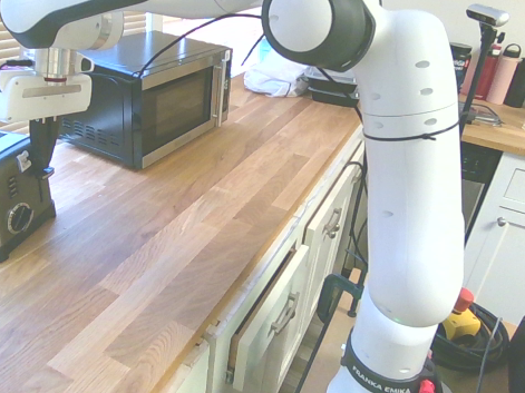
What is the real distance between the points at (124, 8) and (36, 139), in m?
0.348
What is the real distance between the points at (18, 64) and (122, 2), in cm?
26.0
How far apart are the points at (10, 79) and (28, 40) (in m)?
0.107
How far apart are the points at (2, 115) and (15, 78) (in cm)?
6.0
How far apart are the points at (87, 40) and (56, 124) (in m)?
0.210
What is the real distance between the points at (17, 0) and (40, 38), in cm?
5.3
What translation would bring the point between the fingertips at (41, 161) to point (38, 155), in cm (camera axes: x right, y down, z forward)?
0.1, -1.2, -1.5
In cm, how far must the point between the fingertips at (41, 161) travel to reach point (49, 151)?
2.5
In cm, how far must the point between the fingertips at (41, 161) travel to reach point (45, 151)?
2.7
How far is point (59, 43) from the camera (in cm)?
62.0
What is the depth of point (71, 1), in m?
0.550
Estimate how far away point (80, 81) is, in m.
0.813
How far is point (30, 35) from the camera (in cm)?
58.2
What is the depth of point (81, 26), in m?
0.625
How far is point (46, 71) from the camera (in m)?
0.711
